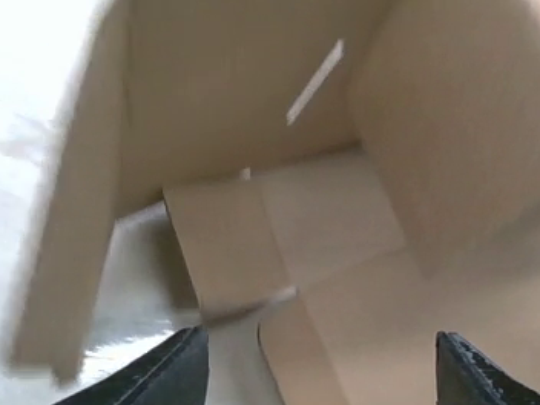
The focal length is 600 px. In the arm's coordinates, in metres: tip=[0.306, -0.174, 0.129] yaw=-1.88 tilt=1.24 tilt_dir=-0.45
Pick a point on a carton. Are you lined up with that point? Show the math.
Carton: pixel (410, 120)
Spot straight below the gripper: (221, 400)
Offset right in the picture ≈ 0.012 m
Offset up in the picture ≈ 0.050 m
Picture right, in the arm's axes = (cos(yaw), sin(yaw)) = (cos(-1.88), sin(-1.88)) = (-0.304, -0.953)
Picture up, in the arm's axes = (-sin(yaw), cos(yaw)) = (0.953, -0.304)
Move = offset right * picture right + offset up * picture up = 0.012 * (-0.304, -0.953) + 0.050 * (0.953, -0.304) = (0.044, -0.027) m
New position = tip + move = (0.306, -0.174) + (0.044, -0.027) = (0.350, -0.201) m
Distance to move = sqrt(0.044^2 + (-0.027)^2) = 0.052 m
Lined up (within 0.02 m)? 0.052 >= 0.02, so no
